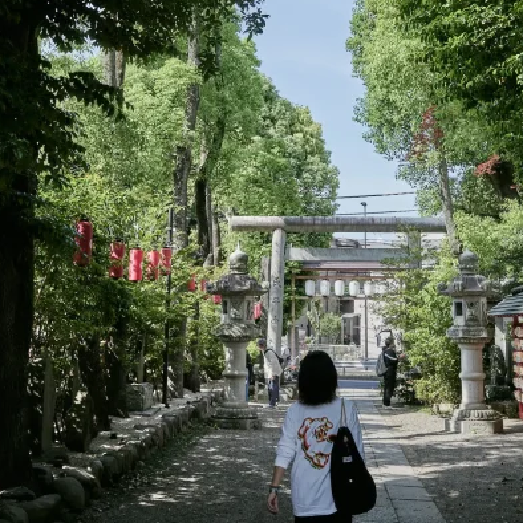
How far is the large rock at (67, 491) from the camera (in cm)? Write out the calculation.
Opposite edges: (58, 476), (82, 511)
Physical size ≈ 34.6 cm
Size in pixels = √((82 − 58)² + (511 − 476)²) = 42 px
Focal length ≈ 930 px
Depth = focal length × physical size / size in pixels = 930 × 34.6 / 42 = 766.1 cm
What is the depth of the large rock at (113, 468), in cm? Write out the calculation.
Opposite edges: (111, 452), (111, 484)
Physical size ≈ 31.9 cm
Size in pixels = 484 − 452 = 32 px
Depth = focal length × physical size / size in pixels = 930 × 31.9 / 32 = 927.1 cm
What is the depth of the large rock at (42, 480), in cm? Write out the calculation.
Opposite edges: (43, 463), (43, 494)
Physical size ≈ 25.0 cm
Size in pixels = 494 − 463 = 31 px
Depth = focal length × physical size / size in pixels = 930 × 25.0 / 31 = 750.0 cm
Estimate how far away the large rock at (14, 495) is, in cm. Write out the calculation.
Opposite edges: (0, 498), (33, 492)
Physical size ≈ 25.9 cm
Size in pixels = √((33 − 0)² + (498 − 492)²) = 34 px
Depth = focal length × physical size / size in pixels = 930 × 25.9 / 34 = 708.4 cm
